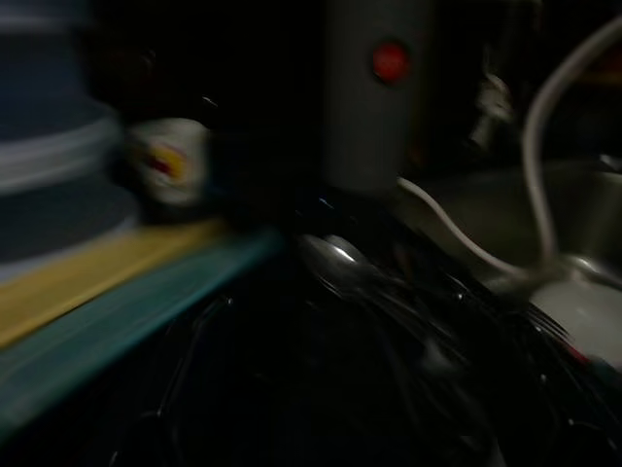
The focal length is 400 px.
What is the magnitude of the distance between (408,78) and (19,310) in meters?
0.43

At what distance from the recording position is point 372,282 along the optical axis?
326mm

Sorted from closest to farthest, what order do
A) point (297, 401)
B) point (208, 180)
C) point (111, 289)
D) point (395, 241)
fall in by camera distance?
point (297, 401), point (111, 289), point (395, 241), point (208, 180)

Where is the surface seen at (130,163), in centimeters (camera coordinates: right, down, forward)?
(-21.1, -8.0, 45.9)

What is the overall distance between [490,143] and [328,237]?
16.01 inches

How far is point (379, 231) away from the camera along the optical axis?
0.43m

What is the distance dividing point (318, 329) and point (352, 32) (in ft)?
1.05

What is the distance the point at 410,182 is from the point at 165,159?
31.9cm

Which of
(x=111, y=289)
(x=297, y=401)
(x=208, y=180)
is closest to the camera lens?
(x=297, y=401)

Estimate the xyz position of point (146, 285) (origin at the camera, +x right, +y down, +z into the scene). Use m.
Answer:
(-0.134, 0.042, 0.318)

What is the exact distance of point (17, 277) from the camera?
0.32 metres

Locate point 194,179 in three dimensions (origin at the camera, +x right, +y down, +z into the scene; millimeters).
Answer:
(-141, -63, 472)

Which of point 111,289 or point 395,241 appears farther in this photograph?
point 395,241

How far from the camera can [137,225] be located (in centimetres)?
40.5

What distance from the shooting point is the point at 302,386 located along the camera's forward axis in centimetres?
24.2

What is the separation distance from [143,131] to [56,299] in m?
0.22

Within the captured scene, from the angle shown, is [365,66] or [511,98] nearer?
[365,66]

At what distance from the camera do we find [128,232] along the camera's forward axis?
0.39 metres

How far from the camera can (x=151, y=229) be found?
410mm

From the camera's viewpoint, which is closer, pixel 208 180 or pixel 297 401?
pixel 297 401

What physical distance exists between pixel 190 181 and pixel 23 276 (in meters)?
0.20

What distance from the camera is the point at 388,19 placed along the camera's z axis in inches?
16.28

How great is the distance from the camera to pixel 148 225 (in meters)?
0.41
